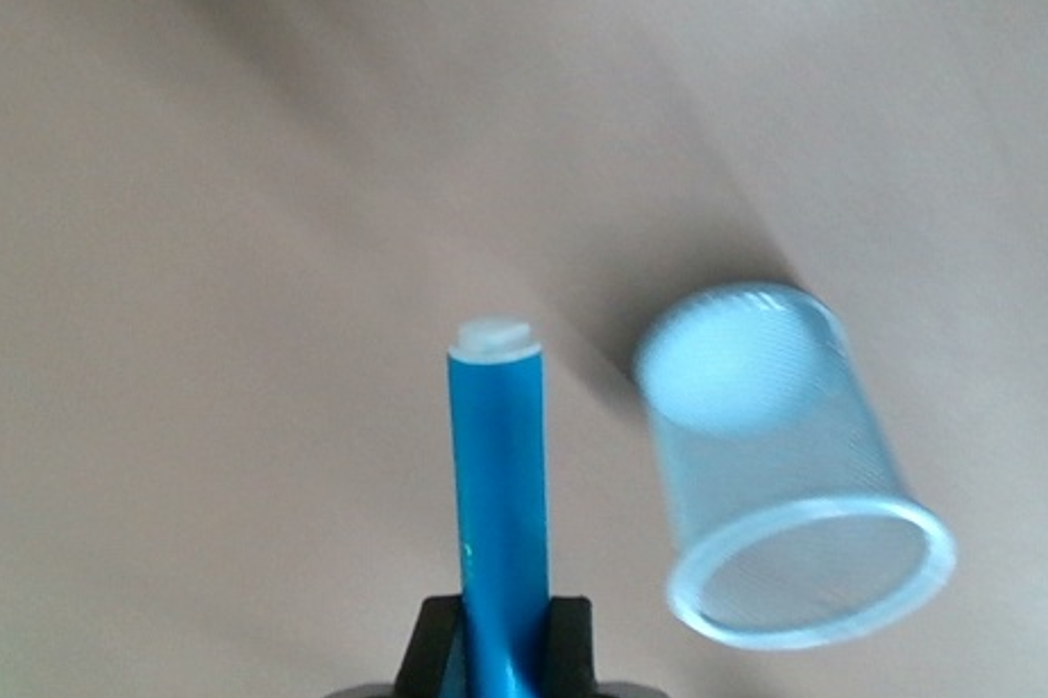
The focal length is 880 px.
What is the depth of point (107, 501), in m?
0.38
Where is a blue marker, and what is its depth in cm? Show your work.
Location: (506, 547)
Edges: (464, 595), (548, 591)
Size in pixels = √((548 - 464)² + (595 - 591)²) = 84 px
Actual size ≈ 1.3 cm
Distance from the camera = focal length · actual size / size in pixels = 880 · 1.3 / 84 = 13.6 cm
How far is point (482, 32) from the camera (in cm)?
24.7
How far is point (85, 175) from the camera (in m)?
0.27
